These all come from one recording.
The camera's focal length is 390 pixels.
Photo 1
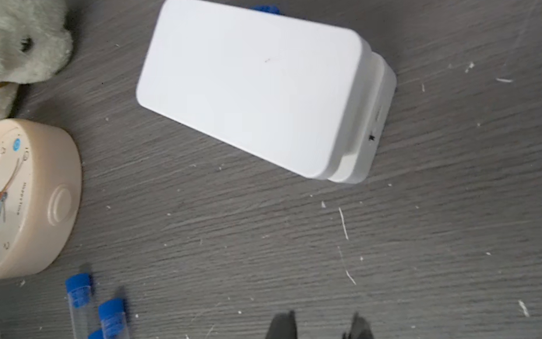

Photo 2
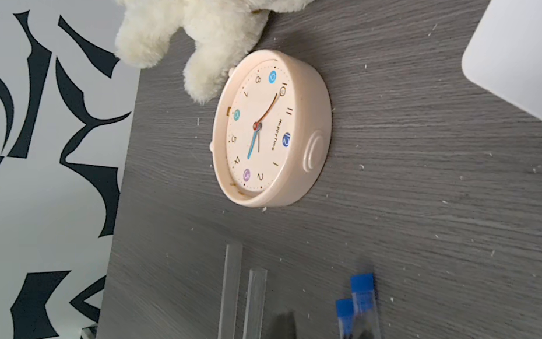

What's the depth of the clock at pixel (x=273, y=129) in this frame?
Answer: 0.315 m
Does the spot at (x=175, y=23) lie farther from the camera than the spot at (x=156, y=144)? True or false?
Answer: False
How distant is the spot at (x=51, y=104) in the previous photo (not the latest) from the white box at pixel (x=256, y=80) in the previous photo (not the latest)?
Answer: 0.292 m
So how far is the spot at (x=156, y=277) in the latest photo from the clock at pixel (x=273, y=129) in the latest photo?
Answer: 0.305 m
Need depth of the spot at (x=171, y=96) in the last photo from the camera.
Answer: 0.571 m
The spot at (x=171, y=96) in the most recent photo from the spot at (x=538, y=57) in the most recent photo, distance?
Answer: 0.502 m
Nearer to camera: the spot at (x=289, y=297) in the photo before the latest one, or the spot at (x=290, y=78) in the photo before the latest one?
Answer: The spot at (x=290, y=78) in the photo before the latest one
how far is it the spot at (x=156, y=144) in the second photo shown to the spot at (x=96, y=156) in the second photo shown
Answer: 0.179 m
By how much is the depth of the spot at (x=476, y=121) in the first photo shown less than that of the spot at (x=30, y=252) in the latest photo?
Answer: 0.507 m
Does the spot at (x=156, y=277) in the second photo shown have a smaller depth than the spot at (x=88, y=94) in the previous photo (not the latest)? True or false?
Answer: False
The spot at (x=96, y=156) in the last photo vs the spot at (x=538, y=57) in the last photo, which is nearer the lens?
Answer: The spot at (x=538, y=57) in the last photo
